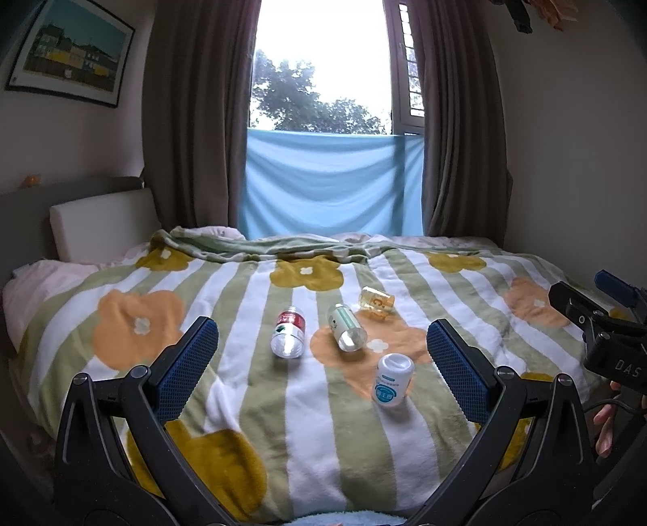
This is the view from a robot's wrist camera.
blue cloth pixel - [332, 182]
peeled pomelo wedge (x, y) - not in view
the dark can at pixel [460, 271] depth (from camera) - not in frame
